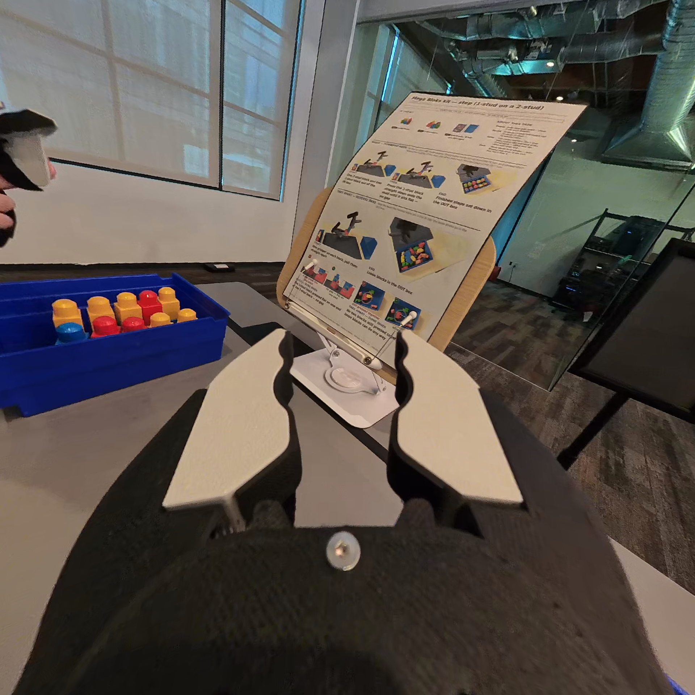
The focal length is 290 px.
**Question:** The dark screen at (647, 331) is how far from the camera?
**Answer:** 0.593 meters

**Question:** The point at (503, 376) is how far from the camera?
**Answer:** 2.474 meters

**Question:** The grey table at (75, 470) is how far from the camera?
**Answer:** 0.329 meters

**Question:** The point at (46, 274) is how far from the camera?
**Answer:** 2.148 meters

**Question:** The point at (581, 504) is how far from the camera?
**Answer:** 0.061 meters

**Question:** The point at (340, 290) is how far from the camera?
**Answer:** 0.474 meters

